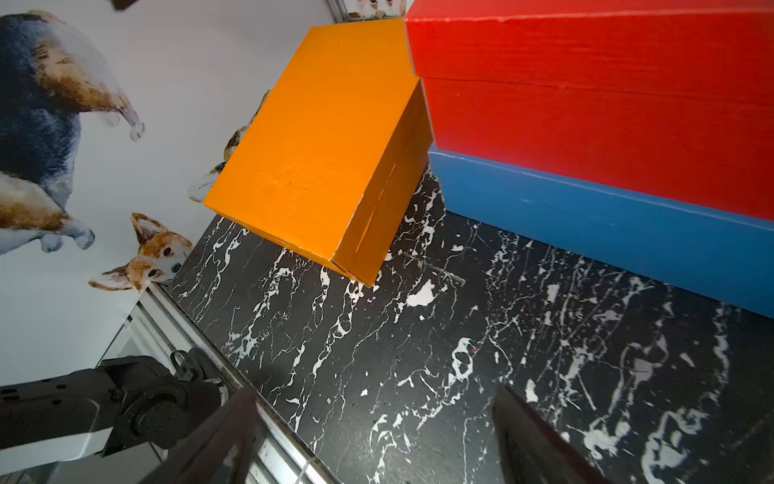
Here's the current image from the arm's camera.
In which direction and by how much should the end effector translate sideways to align with the red shoebox, in cm?
=> right: 13.7
tcp to the red shoebox along the approach axis, how far
[cm] Just the number.
=> 10.9
End effector frame, image vertical: up or down toward the red shoebox?
=> up
